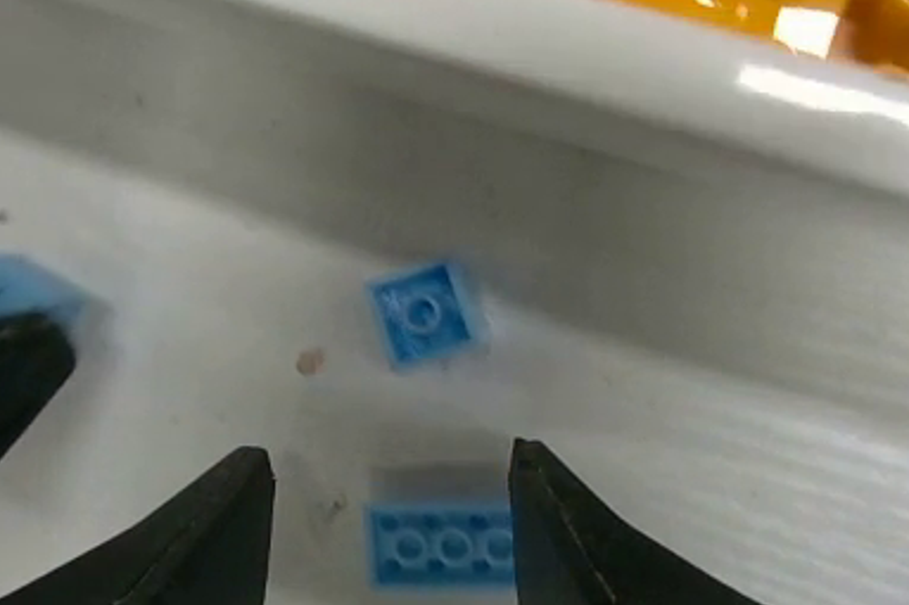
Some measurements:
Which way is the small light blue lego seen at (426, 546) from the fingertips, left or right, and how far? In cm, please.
right 0.6 cm
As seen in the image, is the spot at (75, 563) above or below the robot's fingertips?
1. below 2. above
1
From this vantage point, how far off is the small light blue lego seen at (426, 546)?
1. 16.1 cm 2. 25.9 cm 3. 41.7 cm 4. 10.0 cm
1
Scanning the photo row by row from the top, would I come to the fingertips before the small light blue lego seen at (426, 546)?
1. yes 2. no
1
